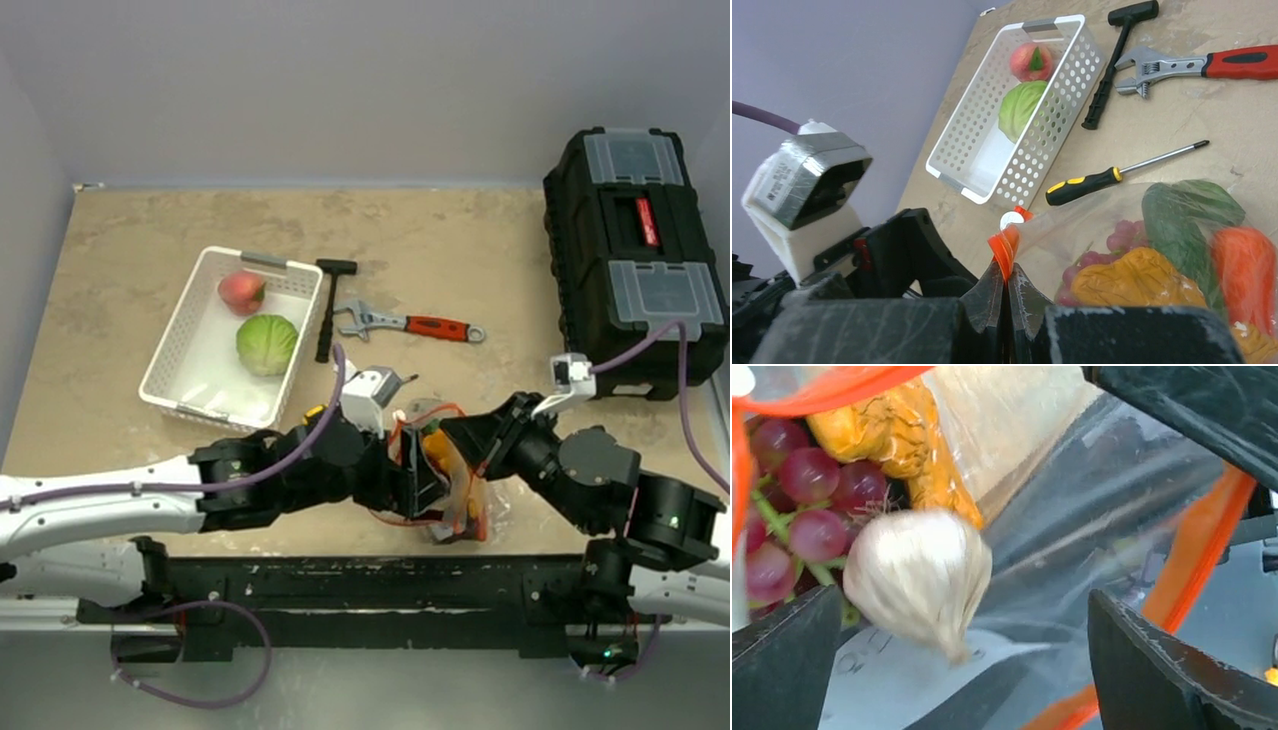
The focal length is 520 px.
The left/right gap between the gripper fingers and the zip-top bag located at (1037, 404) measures 4.7 cm right.
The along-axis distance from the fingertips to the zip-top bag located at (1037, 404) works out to 26.5 cm.
